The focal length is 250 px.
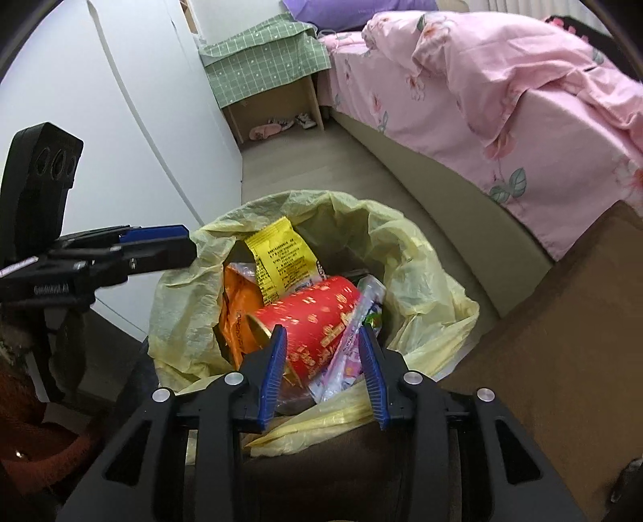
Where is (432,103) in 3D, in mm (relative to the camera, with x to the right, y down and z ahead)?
(276, -417, 470)

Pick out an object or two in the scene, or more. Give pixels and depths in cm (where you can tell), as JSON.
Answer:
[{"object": "clear pink-printed wrapper", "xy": [350, 353]}, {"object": "pale yellow bag", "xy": [434, 297], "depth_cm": 13.4}, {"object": "orange packet", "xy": [237, 317], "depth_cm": 21.3}, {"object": "yellow wrapper", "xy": [281, 256], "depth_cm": 21.9}, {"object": "brown table", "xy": [563, 341]}]

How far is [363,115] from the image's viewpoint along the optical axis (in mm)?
953

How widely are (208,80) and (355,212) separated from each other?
1422 mm

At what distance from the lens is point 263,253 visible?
21.7cm

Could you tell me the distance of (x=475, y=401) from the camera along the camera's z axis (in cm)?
6.1

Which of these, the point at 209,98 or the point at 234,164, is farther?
the point at 234,164

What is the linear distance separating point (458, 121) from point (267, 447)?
0.624 meters

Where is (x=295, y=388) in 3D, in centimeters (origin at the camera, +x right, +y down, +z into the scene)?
(-2.1, 9.4, 18.1)

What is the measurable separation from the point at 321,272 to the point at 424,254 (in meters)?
0.111

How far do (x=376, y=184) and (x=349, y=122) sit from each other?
18.94 inches

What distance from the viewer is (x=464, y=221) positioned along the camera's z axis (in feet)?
1.882

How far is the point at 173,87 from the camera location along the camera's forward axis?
522 mm

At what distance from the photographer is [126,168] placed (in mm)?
309

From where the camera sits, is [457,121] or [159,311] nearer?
[159,311]

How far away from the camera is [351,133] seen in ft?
4.006

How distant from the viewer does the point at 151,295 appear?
324 mm

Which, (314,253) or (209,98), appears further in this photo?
(209,98)
